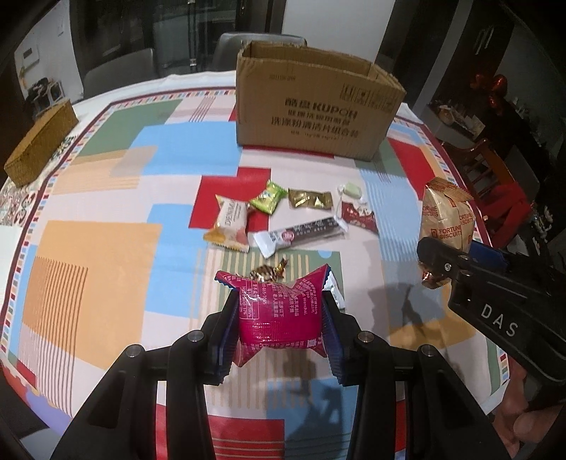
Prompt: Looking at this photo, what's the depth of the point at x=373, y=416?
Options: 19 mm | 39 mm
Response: 39 mm

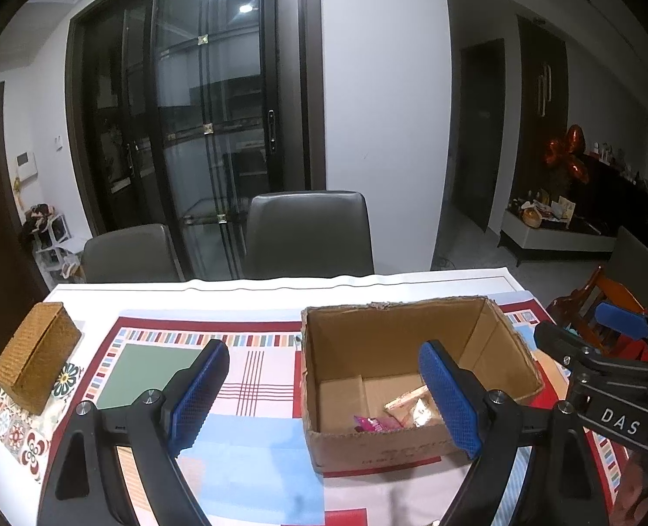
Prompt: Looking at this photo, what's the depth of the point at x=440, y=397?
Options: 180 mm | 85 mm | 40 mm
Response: 85 mm

